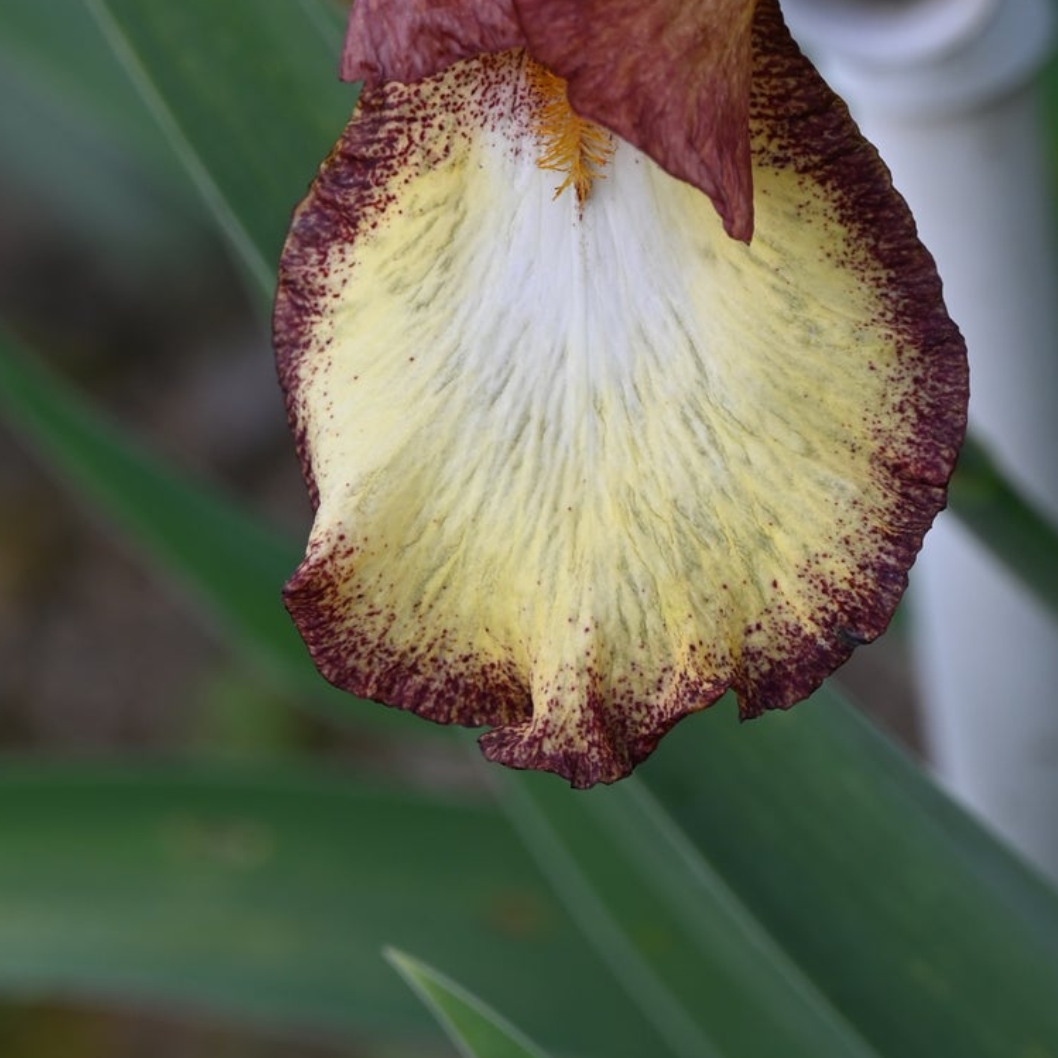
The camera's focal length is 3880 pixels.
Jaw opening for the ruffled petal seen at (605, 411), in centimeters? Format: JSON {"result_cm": 5.3}
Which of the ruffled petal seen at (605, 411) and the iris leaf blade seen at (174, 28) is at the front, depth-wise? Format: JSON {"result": "ruffled petal"}
